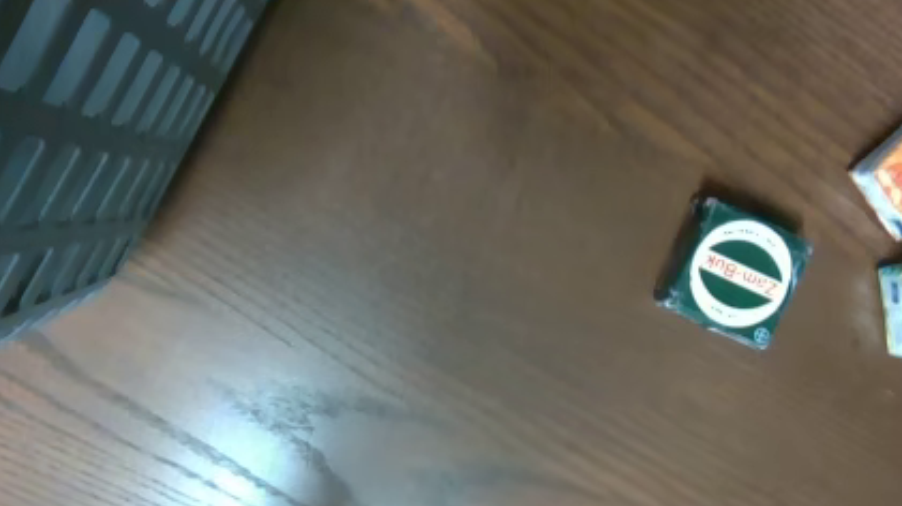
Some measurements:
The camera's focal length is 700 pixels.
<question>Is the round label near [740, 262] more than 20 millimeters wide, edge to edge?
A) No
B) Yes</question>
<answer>B) Yes</answer>
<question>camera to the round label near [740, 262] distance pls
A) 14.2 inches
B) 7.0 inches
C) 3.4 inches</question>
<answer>A) 14.2 inches</answer>
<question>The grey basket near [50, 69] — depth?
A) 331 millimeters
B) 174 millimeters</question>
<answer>B) 174 millimeters</answer>
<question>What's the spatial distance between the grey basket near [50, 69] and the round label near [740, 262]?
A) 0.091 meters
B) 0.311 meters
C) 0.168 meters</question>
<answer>B) 0.311 meters</answer>
